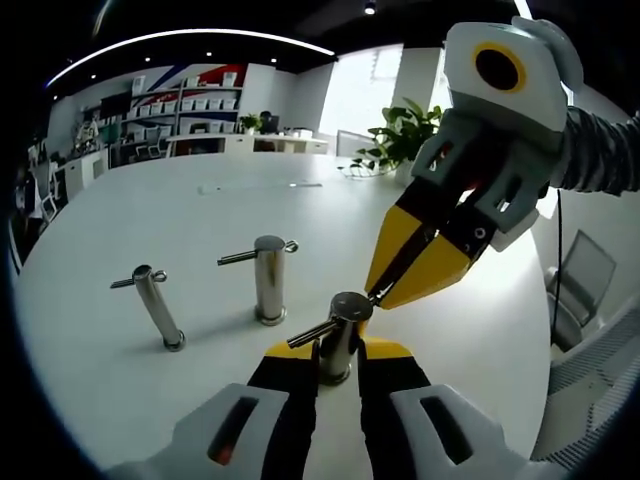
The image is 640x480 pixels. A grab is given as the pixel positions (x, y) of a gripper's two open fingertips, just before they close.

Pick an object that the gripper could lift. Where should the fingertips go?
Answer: [[244, 265], [297, 298]]

